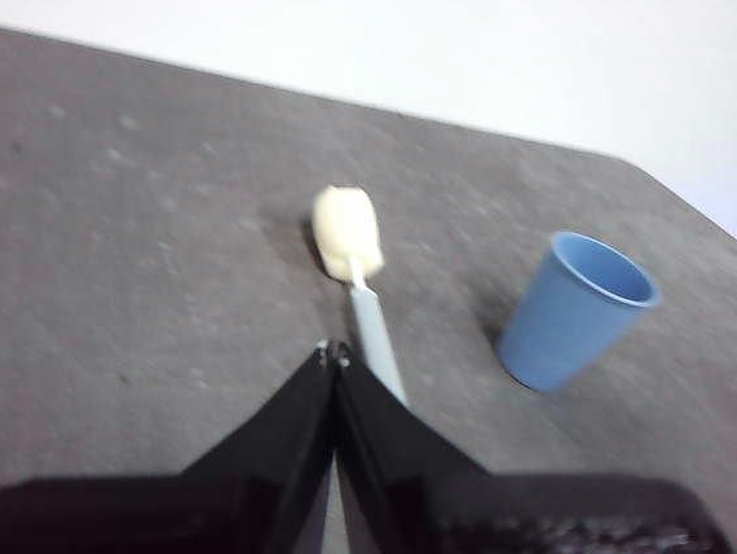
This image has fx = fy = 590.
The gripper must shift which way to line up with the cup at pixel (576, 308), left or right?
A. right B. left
A. right
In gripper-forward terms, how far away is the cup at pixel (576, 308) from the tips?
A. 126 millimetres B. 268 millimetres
B. 268 millimetres
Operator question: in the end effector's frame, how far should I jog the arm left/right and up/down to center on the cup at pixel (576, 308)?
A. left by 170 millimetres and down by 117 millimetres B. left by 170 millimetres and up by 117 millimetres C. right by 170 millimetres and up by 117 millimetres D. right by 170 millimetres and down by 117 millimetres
D. right by 170 millimetres and down by 117 millimetres
